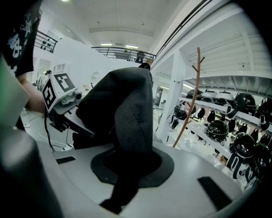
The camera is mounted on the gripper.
Can you estimate how far the spot at pixel (x=177, y=135) is from the coat rack located at (x=194, y=98)?
1) 212 cm 2) 112 cm 3) 31 cm 4) 59 cm
=> 2)
Determine whether the spot at pixel (x=93, y=61) or the coat rack located at (x=194, y=98) is closer to the camera.
1) the coat rack located at (x=194, y=98) 2) the spot at pixel (x=93, y=61)
=> 1)
From the camera's viewpoint, is the spot at pixel (x=181, y=120) closer in than the spot at pixel (x=159, y=67)?
1) No 2) Yes
=> 2)
please estimate depth for the spot at pixel (x=175, y=102)
1) 284 cm 2) 1255 cm 3) 135 cm 4) 597 cm
=> 3)
